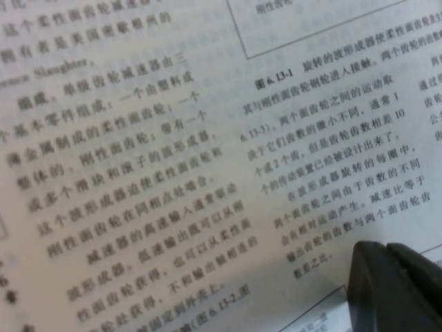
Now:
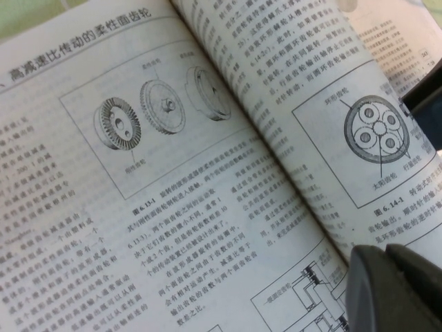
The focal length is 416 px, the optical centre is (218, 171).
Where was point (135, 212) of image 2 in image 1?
[258, 85]
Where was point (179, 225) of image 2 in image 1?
[321, 124]
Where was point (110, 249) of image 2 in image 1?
[213, 134]
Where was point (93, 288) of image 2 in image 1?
[181, 195]
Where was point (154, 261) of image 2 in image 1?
[274, 172]
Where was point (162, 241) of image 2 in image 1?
[290, 143]
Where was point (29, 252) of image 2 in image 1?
[81, 103]
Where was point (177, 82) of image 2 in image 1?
out of view
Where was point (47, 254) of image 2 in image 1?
[112, 117]
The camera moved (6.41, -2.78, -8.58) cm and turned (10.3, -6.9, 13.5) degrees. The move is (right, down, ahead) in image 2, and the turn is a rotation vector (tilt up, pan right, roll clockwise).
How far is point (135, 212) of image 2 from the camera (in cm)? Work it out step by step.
Same point in image 1: (258, 85)
Lens distortion: small
With the camera's turn undone = (258, 85) rotated by (-10.3, 6.9, -13.5) degrees = (295, 147)
Shift in x = 295 − 135 = 160 px
Pixels from centre = 295 − 218 = 77 px
Depth = (focal length × move right − pixels from centre × move ahead) / shift = (416 × 6.41 − 77 × (-8.58)) / 160 = (2666.56 − (-660.66)) / 160 = 3327.22 / 160 = 20.8 cm
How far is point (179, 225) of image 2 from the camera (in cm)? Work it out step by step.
Same point in image 1: (321, 124)
Lens distortion: small
With the camera's turn undone = (321, 124) rotated by (-10.3, 6.9, -13.5) degrees = (369, 169)
Shift in x = 369 − 179 = 190 px
Pixels from centre = 369 − 218 = 151 px
Depth = (focal length × move right − pixels from centre × move ahead) / shift = (416 × 6.41 − 151 × (-8.58)) / 190 = (2666.56 − (-1295.58)) / 190 = 3962.14 / 190 = 20.9 cm
